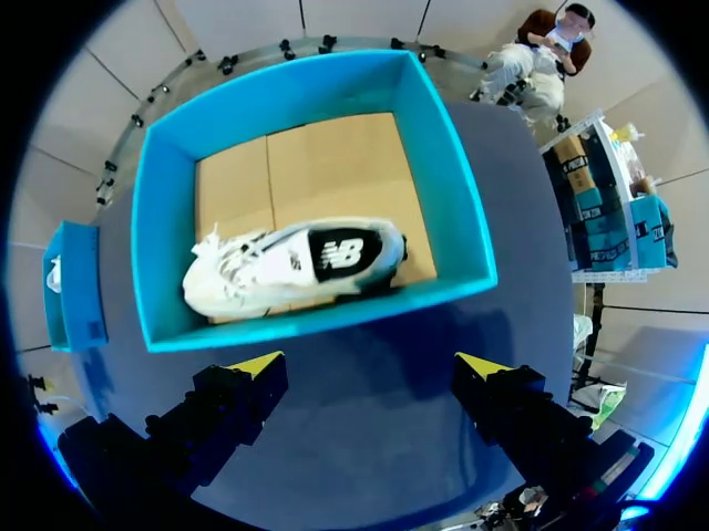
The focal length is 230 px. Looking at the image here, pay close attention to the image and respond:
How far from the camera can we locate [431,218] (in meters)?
0.296

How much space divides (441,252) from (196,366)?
0.430 metres

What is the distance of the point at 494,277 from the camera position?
0.618ft

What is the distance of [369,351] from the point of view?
31.4 centimetres

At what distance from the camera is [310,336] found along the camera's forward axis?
309 mm

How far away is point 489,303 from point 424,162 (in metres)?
0.232

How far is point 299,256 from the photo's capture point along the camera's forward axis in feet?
0.679

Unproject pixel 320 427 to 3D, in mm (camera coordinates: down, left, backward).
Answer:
(248, 79, -306)

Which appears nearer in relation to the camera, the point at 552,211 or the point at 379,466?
the point at 379,466

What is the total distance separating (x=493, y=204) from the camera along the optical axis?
338 millimetres

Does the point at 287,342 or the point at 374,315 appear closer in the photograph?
the point at 374,315

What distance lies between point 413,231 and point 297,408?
1.053 feet

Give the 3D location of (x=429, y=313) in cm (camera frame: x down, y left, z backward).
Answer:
(6.0, -8.5, -32.3)

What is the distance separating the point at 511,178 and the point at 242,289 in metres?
0.449

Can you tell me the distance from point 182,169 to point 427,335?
0.468 meters

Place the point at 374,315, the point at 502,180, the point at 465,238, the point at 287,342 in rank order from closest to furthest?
the point at 374,315, the point at 465,238, the point at 287,342, the point at 502,180

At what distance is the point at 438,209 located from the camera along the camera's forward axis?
269mm

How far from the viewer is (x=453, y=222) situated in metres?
0.239

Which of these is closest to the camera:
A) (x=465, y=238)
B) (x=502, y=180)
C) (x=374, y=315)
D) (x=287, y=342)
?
(x=374, y=315)

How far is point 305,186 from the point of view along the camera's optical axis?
312 mm

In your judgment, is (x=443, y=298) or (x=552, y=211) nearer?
(x=443, y=298)

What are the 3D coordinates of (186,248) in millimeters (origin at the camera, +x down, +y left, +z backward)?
(-36, 277, -271)

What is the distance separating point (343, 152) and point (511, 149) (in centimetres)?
32.1
